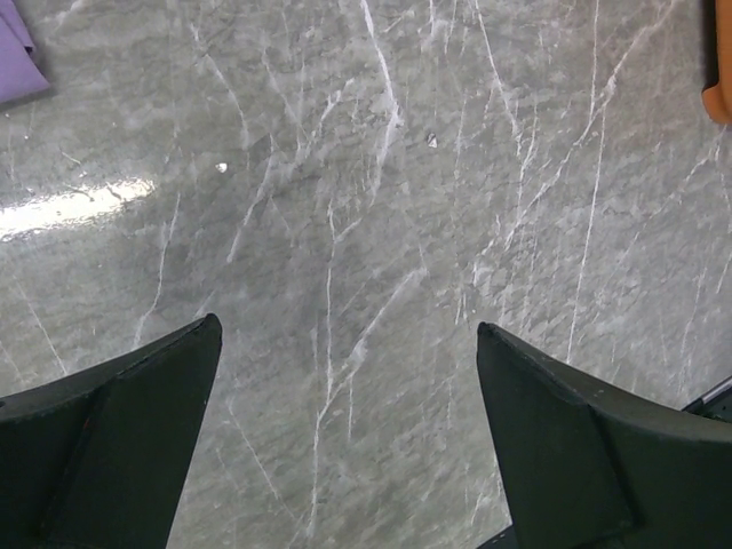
Operator: Check whether the distance from the camera to pixel x=646, y=220 exceeds 33 centimeters. True or false?
Robot: True.
Operator: Check whether the distance from the camera to pixel x=448, y=315 exceeds 18 centimeters. True or false?
Robot: True.
Operator: Check whether the distance from the camera to pixel x=463, y=112 exceeds 80 centimeters. True or false?
Robot: False.
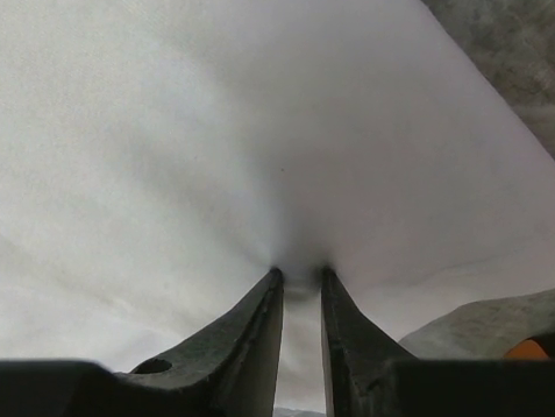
Operator: Check whether the distance from the camera to pixel x=241, y=125 exceeds 20 centimeters. True or false?
Robot: False.
Operator: Check whether the distance from the camera to pixel x=289, y=118 exceeds 23 centimeters. True or false?
Robot: False.
Operator: Check whether the distance from the camera to pixel x=114, y=163 exceeds 8.5 centimeters. True or false?
Robot: True.
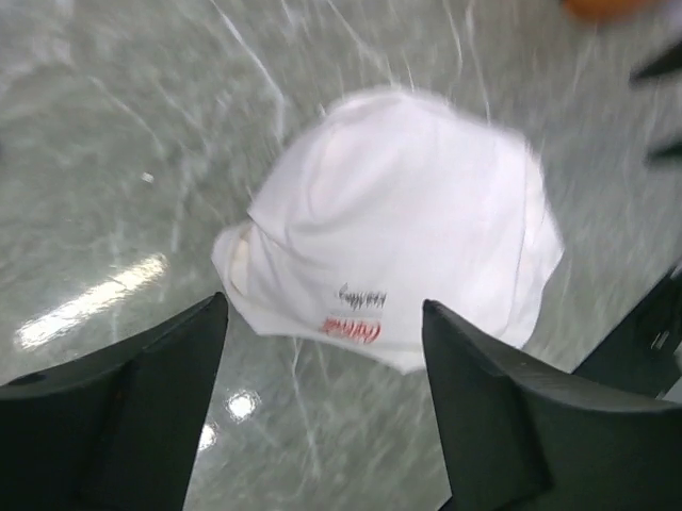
Operator: Check whether the distance from the camera to pixel x=140, y=249 exceeds 15 centimeters. True or false?
Robot: True.
Operator: Check whether the distance from the camera to pixel x=36, y=124 exceeds 70 centimeters. True or false?
Robot: False.
Operator: Check whether the distance from the camera to pixel x=546, y=242 exceeds 100 centimeters. True or false?
Robot: False.
